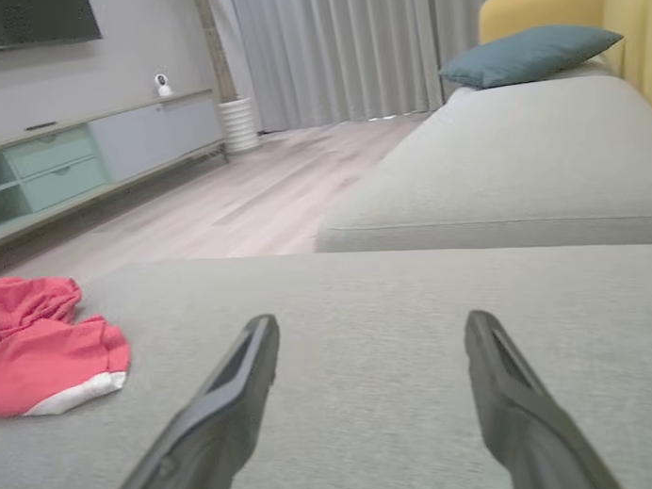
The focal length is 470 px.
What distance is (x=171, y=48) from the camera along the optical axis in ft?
11.10

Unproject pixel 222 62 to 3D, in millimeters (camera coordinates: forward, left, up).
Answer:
(3523, 728, 1290)

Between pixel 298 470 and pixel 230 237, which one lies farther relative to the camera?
pixel 230 237

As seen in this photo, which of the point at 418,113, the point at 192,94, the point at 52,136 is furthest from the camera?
the point at 418,113

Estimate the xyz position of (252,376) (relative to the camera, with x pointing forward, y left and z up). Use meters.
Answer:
(0.091, 0.014, -0.026)

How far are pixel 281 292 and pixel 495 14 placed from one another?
2689mm

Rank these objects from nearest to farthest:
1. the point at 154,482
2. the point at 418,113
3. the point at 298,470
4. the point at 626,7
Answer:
the point at 154,482, the point at 298,470, the point at 626,7, the point at 418,113

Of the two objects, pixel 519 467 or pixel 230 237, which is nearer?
pixel 519 467

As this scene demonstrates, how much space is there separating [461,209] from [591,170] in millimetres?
176

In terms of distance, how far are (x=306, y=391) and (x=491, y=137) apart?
2.251 ft

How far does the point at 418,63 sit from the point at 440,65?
6.44 inches

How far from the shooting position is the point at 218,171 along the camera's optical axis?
3165 millimetres

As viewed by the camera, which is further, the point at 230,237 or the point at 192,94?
the point at 192,94

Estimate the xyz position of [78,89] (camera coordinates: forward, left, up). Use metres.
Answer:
(2.768, 1.366, 0.855)

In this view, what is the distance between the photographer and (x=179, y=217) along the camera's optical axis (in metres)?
2.27

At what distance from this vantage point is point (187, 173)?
10.675ft

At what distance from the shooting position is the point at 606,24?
84.73 inches

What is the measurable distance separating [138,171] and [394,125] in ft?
5.76

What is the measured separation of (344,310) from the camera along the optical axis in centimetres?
35.1

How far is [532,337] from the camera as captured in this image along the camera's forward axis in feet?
0.87

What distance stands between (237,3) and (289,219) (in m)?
2.84

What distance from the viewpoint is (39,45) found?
2.51m

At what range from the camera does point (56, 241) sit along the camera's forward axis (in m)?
2.34
